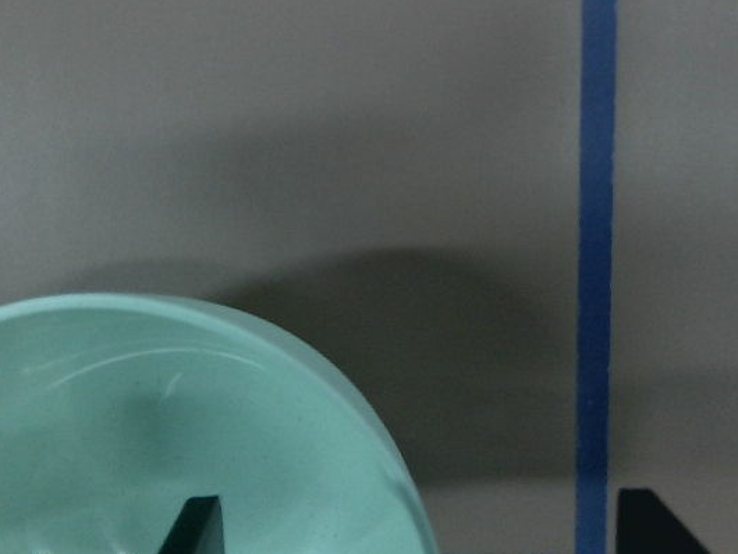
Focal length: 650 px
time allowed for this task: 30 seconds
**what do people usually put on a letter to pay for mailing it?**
a postage stamp

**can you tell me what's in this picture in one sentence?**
a shiny pale green bowl sits at the lower left on a grey surface, with a blue line running down the right side and two dark gripper tips at the bottom edge.

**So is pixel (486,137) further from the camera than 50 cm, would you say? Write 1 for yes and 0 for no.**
0

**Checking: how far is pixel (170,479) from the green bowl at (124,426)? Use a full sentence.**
As the crow flies, pixel (170,479) to the green bowl at (124,426) is 2.2 cm.

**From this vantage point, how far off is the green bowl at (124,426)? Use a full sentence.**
The photo places the green bowl at (124,426) at a depth of 19.8 cm.

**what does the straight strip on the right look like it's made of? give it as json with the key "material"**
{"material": "tape"}

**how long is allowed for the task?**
the task is allowed 30 seconds.

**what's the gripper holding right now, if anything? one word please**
nothing

